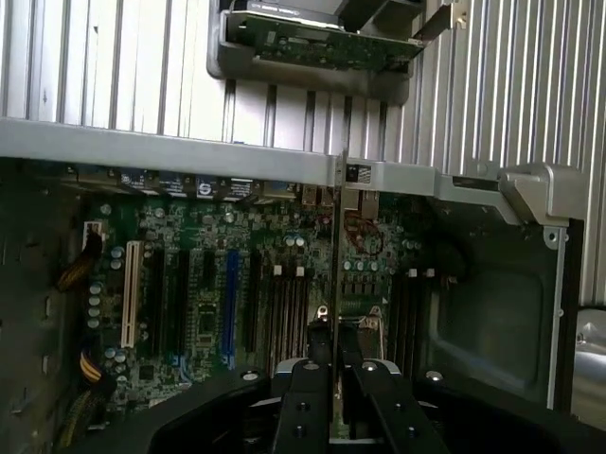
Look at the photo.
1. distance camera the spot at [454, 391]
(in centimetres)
9.5 cm
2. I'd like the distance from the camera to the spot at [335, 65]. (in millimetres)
345 mm
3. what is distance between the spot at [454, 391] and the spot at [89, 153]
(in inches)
6.6 in
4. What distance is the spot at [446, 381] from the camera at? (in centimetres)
10.0 cm
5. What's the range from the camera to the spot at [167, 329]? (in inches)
12.6 in
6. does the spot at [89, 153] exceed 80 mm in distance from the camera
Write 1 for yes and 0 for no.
1
